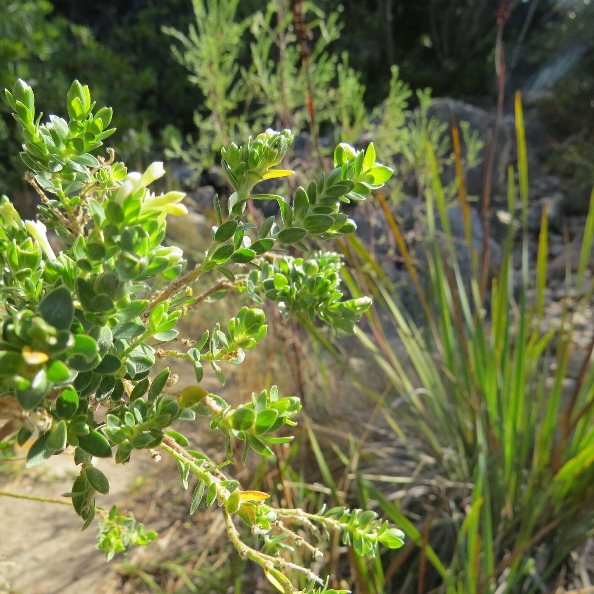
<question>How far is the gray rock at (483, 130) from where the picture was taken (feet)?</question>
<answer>6.6</answer>
